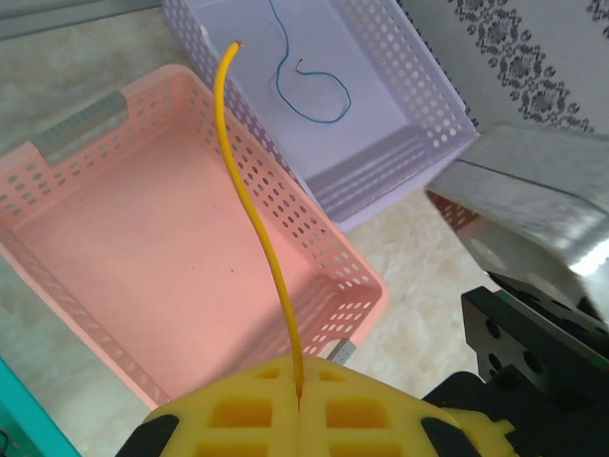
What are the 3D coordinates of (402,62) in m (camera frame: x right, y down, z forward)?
(0.127, -0.215, 0.508)

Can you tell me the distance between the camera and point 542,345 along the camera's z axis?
0.109 meters

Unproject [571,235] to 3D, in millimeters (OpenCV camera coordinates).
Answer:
(40, 1, 59)

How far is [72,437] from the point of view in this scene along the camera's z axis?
12.37 inches

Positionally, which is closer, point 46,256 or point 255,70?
point 46,256

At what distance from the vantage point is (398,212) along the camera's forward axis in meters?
0.502

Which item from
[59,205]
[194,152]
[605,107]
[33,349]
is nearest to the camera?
[33,349]

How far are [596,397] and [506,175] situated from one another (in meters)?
0.062

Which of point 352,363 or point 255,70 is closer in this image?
point 352,363

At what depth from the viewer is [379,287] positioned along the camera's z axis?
36.7 centimetres

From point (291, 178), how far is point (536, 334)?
0.271 metres

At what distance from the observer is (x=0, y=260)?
1.078 ft

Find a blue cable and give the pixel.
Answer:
(328, 121)

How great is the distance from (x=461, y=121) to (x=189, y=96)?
12.72 inches

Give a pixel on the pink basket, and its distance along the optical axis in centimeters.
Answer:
(104, 249), 35.9 centimeters

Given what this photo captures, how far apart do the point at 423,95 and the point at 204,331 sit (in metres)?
0.393

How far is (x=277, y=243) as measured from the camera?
42.5 cm

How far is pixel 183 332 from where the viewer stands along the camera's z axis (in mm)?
365

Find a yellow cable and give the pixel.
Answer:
[251, 211]

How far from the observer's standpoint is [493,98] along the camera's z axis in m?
0.614
